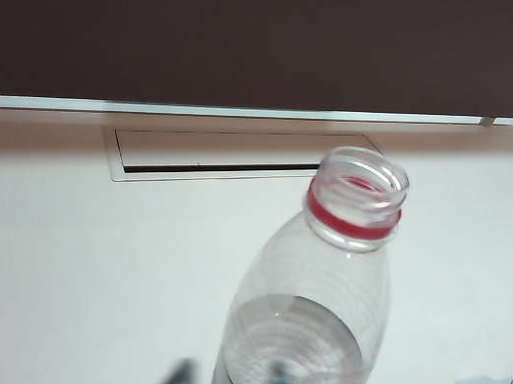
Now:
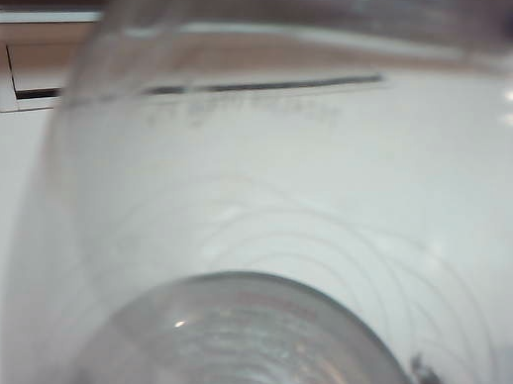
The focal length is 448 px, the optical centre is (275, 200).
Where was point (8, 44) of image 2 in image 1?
[116, 128]
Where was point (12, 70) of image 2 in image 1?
[121, 149]
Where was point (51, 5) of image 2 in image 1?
[148, 101]
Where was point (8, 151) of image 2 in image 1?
[121, 210]
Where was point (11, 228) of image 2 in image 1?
[126, 264]
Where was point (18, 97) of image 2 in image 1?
[125, 170]
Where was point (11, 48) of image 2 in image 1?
[118, 131]
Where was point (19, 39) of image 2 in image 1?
[123, 124]
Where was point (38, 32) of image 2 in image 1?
[136, 119]
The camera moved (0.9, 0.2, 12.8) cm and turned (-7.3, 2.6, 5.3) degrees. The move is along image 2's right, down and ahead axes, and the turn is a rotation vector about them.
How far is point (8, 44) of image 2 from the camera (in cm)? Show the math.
In image 1: (116, 128)
Lens distortion: small
Without the rotation = (116, 128) rotated by (7.3, -2.6, -5.3) degrees = (79, 83)
Shift in x = 79 - 8 = 71 px
Pixels from centre = 79 - 275 = -196 px
Depth = (focal length × move right - pixels from centre × move ahead) / shift = (448 × 0.9 - (-196) × 12.8) / 71 = (403.2 - (-2508.8)) / 71 = 2912 / 71 = 41.0 cm
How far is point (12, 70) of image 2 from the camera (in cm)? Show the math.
In image 1: (121, 149)
Lens distortion: small
Without the rotation = (121, 149) rotated by (7.3, -2.6, -5.3) degrees = (87, 105)
Shift in x = 87 - 12 = 75 px
Pixels from centre = 87 - 275 = -188 px
Depth = (focal length × move right - pixels from centre × move ahead) / shift = (448 × 0.9 - (-188) × 12.8) / 75 = (403.2 - (-2406.4)) / 75 = 2809.6 / 75 = 37.5 cm
